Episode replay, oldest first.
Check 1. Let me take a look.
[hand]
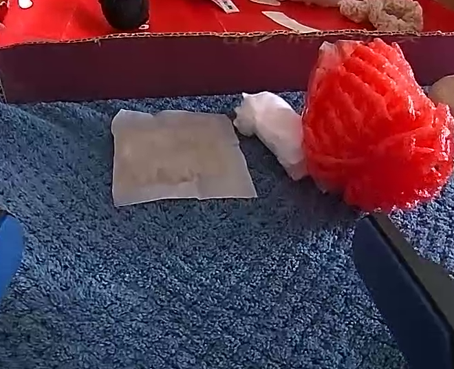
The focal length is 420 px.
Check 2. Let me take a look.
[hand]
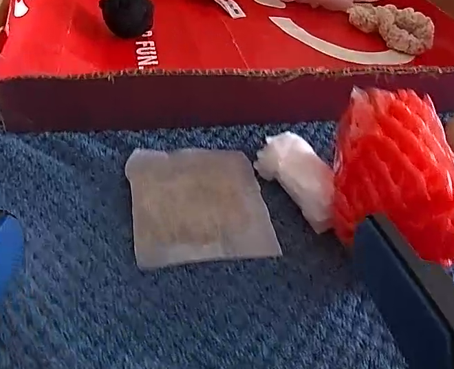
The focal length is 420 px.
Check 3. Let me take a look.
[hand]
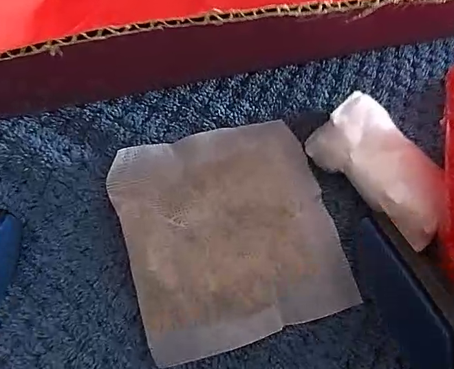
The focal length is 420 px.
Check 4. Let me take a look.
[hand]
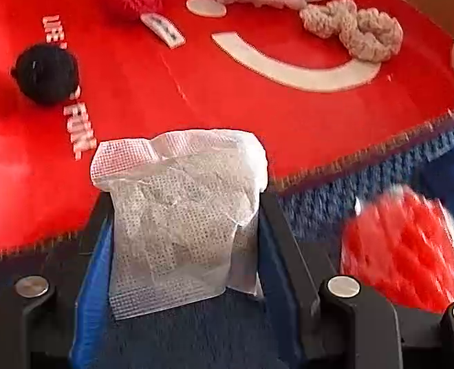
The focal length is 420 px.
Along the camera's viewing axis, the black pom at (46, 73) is 20 cm out.
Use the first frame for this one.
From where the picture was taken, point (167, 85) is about 22 cm away.
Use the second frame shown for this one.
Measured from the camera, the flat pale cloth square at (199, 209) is 18 cm away.
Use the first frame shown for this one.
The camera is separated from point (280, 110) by 20 cm.
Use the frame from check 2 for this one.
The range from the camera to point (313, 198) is 18 cm.
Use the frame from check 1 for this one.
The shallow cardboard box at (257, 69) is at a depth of 22 cm.
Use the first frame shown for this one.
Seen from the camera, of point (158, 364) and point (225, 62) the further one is point (225, 62).
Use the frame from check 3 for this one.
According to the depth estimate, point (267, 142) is 13 cm from the camera.
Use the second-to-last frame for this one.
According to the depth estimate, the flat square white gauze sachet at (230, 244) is 11 cm from the camera.
